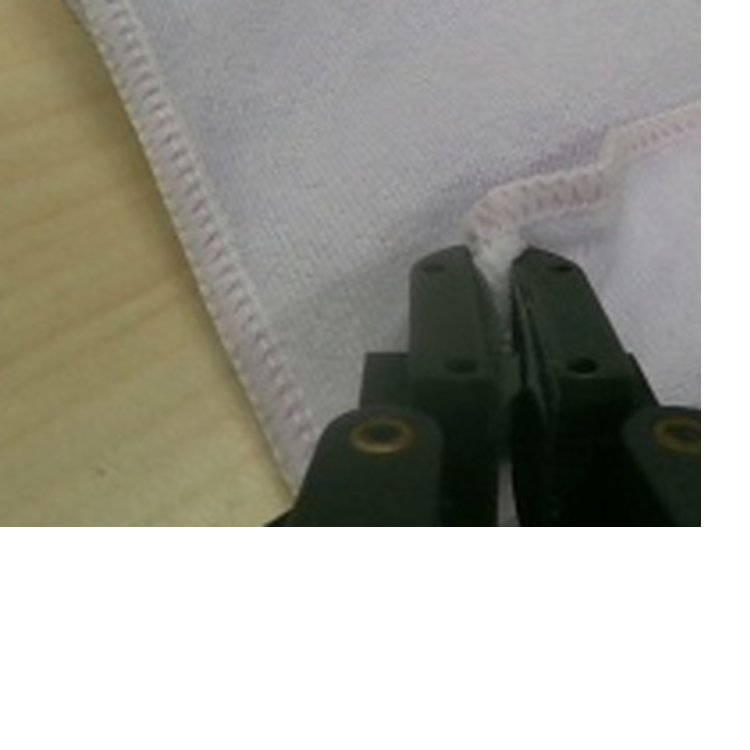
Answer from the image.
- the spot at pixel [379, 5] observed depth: 14.5 cm.
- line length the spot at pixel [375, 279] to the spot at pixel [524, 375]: 2.7 cm.
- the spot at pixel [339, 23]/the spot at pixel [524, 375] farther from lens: The spot at pixel [339, 23].
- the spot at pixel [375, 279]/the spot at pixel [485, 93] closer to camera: The spot at pixel [375, 279].
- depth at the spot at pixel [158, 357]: 11.5 cm.
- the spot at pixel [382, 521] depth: 6.1 cm.
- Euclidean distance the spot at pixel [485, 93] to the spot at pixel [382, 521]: 9.2 cm.
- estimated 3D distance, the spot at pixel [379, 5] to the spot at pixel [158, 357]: 7.6 cm.
